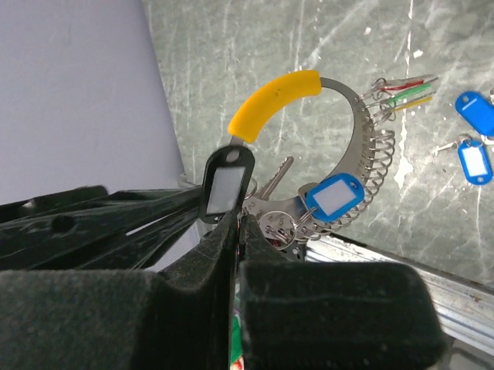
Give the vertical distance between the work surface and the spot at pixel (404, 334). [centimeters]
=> Its height is 32.3 centimetres.
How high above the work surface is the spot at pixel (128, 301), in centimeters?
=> It's 34.3 centimetres up.
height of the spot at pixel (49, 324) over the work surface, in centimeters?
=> Its height is 35.0 centimetres.
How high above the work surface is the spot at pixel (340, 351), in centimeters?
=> It's 32.9 centimetres up.
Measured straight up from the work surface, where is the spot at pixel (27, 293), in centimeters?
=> It's 35.1 centimetres up.
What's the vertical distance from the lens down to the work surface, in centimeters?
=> The camera is at 34.9 centimetres.
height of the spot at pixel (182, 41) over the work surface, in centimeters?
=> It's 0.0 centimetres up.
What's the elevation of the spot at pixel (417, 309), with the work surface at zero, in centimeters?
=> It's 32.0 centimetres up.
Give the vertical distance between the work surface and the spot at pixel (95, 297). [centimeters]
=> It's 34.6 centimetres up.
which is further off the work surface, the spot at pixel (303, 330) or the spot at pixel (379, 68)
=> The spot at pixel (303, 330) is higher.
